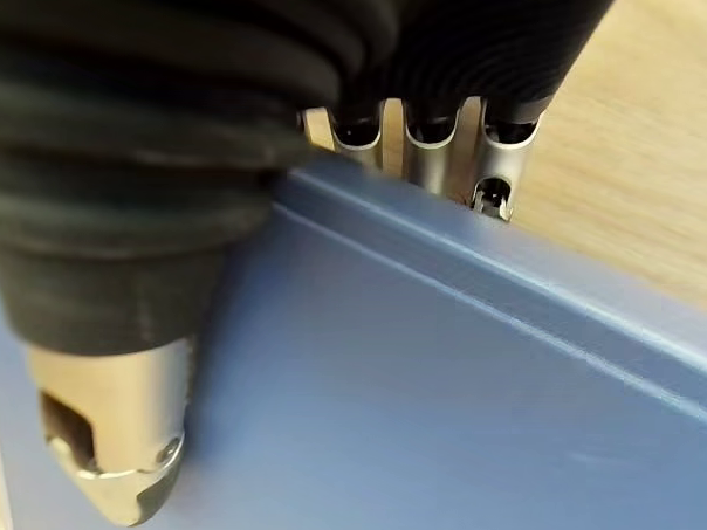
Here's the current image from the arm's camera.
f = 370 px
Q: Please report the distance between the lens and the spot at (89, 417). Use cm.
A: Roughly 8.7 centimetres
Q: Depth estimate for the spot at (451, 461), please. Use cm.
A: Roughly 9.7 centimetres
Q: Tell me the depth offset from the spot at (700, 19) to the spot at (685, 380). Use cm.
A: Roughly -3.9 centimetres
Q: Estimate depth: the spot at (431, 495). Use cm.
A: Roughly 10.1 centimetres
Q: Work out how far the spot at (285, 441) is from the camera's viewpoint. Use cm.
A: Roughly 11.0 centimetres
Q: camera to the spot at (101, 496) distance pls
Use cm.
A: Roughly 10.2 centimetres
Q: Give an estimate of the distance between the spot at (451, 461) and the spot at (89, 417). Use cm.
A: Roughly 9.3 centimetres
